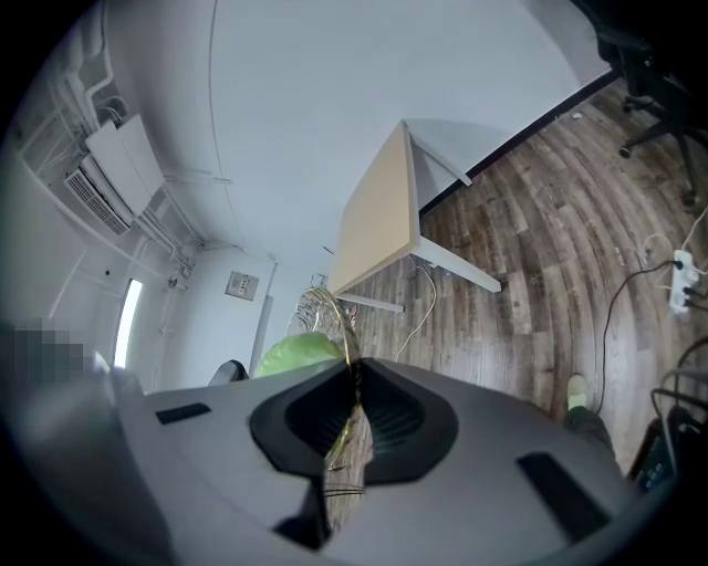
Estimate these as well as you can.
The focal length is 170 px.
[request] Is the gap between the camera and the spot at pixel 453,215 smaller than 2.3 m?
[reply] Yes
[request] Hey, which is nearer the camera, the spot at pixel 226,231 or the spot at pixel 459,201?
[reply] spot at pixel 459,201
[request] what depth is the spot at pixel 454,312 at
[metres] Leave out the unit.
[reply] 1.044
